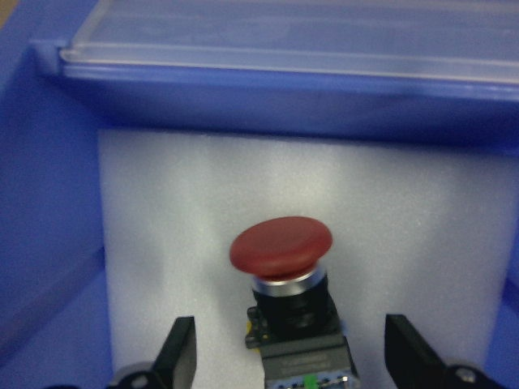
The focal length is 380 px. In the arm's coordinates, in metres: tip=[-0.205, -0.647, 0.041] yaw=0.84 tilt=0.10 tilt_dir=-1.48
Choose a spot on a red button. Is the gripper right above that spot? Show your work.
Red button: at (280, 249)
Where the gripper would land: (288, 330)
Error right in the image ≈ -0.004 m
Error up in the image ≈ 0.038 m
Image right, in the arm's axes = (cos(yaw), sin(yaw)) = (cos(0.84), sin(0.84)) = (0.667, 0.745)
Image up, in the arm's axes = (-sin(yaw), cos(yaw)) = (-0.745, 0.667)
Move = error right × image right + error up × image up = -0.004 × (0.667, 0.745) + 0.038 × (-0.745, 0.667) = (-0.031, 0.022) m
New position = tip + move = (-0.205, -0.647) + (-0.031, 0.022) = (-0.236, -0.625) m
Distance to move = √((-0.031)² + 0.022²) = 0.038 m
Lined up (within 0.02 m)? 0.038 ≥ 0.02, so no
